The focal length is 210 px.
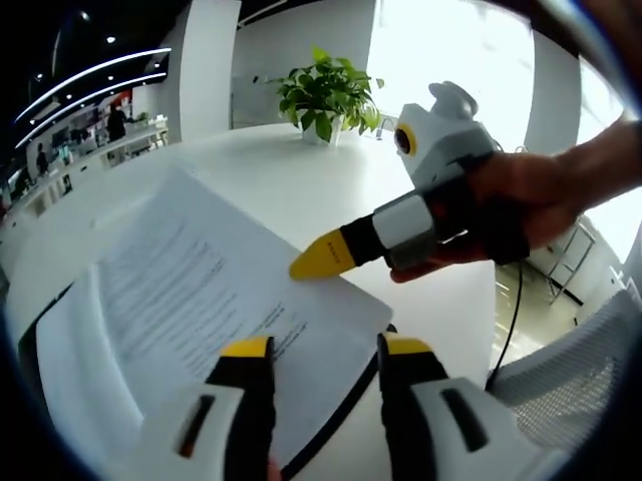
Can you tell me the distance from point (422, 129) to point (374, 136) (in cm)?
109.9

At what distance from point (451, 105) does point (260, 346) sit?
7.41 inches

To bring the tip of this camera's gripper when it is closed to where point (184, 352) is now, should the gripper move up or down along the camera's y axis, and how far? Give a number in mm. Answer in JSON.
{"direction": "down", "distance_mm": 21}

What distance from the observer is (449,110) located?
0.106 meters

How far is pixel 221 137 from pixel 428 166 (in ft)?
2.940

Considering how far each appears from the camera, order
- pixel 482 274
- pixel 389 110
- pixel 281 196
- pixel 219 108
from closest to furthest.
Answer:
pixel 482 274 < pixel 281 196 < pixel 389 110 < pixel 219 108

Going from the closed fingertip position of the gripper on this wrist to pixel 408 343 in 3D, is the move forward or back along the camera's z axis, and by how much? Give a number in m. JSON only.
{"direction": "back", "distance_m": 0.019}

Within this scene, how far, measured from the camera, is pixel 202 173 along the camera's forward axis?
40.0cm

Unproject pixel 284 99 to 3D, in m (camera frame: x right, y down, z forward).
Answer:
(-0.144, -0.510, 0.632)

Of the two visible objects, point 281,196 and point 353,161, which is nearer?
point 281,196

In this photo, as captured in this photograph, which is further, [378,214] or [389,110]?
[389,110]

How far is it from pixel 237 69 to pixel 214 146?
10.409ft

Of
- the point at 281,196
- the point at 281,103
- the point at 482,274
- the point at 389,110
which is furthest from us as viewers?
the point at 389,110

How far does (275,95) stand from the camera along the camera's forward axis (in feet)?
7.708

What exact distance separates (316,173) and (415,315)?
0.349 meters

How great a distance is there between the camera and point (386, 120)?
1885 millimetres

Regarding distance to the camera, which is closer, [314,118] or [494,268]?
[494,268]

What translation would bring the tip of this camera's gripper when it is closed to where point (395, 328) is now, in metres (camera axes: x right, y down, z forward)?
(0.058, 0.017, 0.047)

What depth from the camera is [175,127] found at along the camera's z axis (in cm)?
187.6

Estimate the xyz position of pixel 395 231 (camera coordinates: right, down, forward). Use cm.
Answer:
(3.8, -0.5, 10.9)

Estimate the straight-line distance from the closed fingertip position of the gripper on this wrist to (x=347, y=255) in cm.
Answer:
5.2

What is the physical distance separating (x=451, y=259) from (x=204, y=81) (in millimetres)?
2935

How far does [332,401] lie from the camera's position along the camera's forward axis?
4.16 inches

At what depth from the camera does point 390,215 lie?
10.9cm

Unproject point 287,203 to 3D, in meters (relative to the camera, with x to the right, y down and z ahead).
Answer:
(-0.056, -0.056, 0.315)

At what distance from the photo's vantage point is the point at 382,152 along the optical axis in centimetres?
70.8

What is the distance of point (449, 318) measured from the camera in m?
0.173
